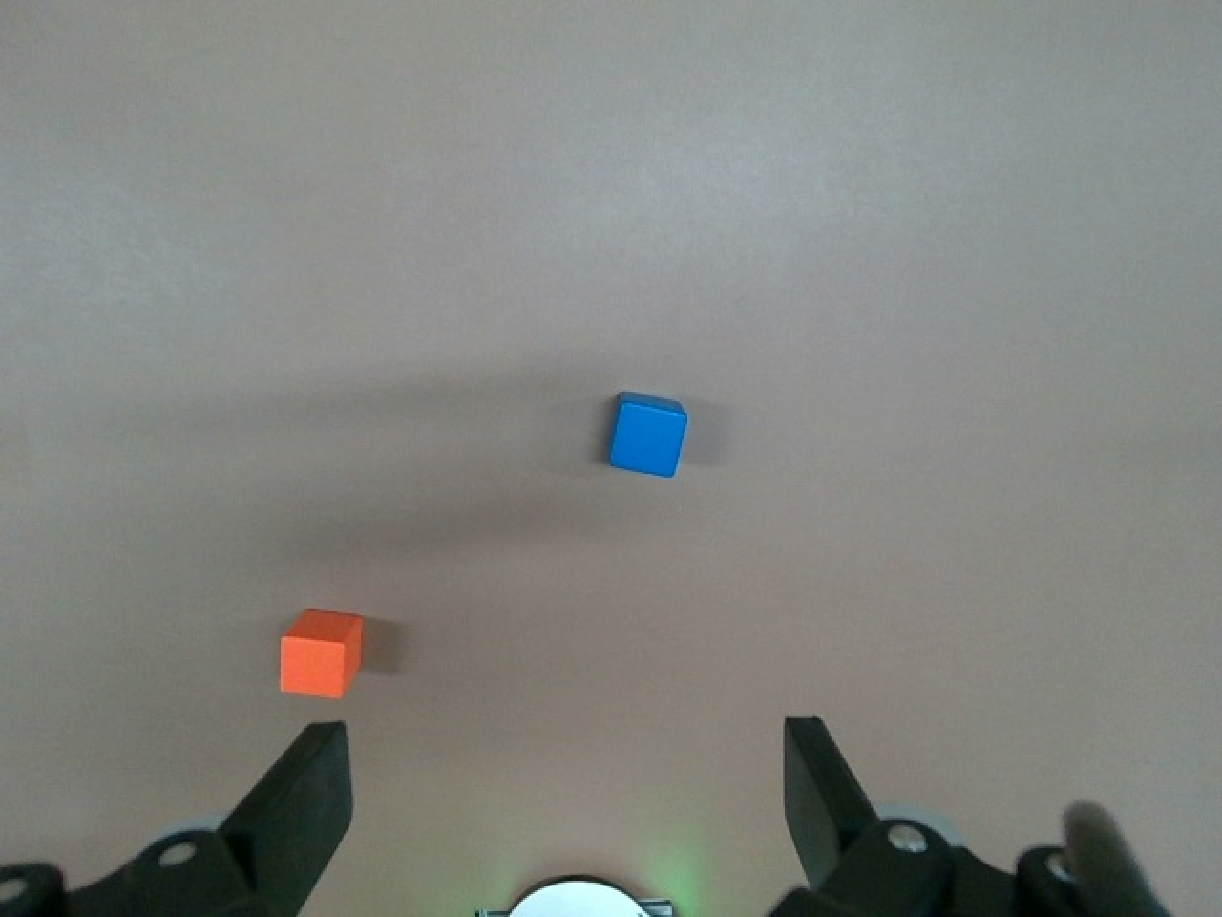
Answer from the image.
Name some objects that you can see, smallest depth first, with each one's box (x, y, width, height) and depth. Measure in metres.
- blue cube: [609, 392, 78, 86], 0.539 m
- orange cube: [281, 609, 82, 90], 0.579 m

